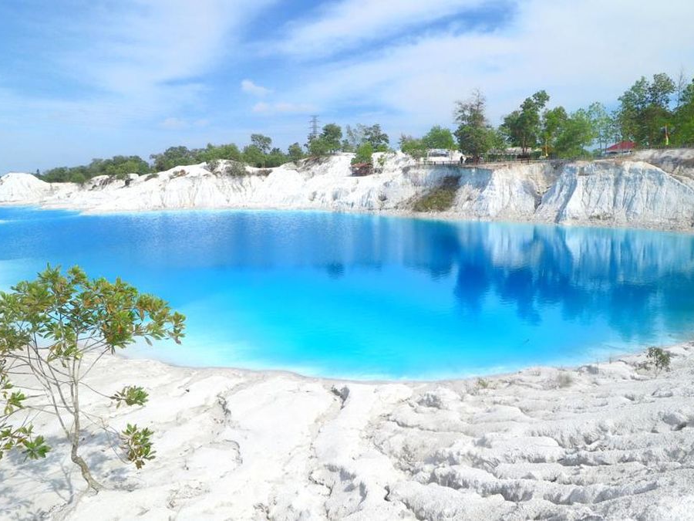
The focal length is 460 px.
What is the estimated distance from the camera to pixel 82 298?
7653 mm

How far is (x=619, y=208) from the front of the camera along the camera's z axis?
47.5 m

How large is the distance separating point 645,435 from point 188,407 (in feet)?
33.9

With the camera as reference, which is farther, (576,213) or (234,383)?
(576,213)

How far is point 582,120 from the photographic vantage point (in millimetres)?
57743

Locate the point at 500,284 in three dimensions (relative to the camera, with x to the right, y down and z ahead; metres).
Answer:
(9.19, 1.43, 27.39)

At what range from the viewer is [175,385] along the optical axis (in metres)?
14.0

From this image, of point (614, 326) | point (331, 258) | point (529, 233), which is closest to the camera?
point (614, 326)

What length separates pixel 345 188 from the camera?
244 feet

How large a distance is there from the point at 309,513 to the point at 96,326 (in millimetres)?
4742

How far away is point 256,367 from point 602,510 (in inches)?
525

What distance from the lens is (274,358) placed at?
1745cm

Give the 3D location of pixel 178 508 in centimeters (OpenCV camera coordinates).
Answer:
(-281, 413, 778)

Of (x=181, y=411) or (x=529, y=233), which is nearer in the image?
(x=181, y=411)

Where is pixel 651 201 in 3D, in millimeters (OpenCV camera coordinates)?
(30660, -5979, 45940)

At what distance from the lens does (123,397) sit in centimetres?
837

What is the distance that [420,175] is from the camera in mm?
66607

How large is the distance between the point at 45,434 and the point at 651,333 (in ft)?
67.2

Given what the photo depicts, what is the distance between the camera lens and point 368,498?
7.42 metres

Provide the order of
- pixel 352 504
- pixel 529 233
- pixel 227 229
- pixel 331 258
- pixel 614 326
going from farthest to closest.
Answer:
pixel 227 229, pixel 529 233, pixel 331 258, pixel 614 326, pixel 352 504

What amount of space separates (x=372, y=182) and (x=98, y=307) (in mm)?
66118

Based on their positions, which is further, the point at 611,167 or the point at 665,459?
the point at 611,167

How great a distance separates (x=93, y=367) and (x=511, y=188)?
167 ft
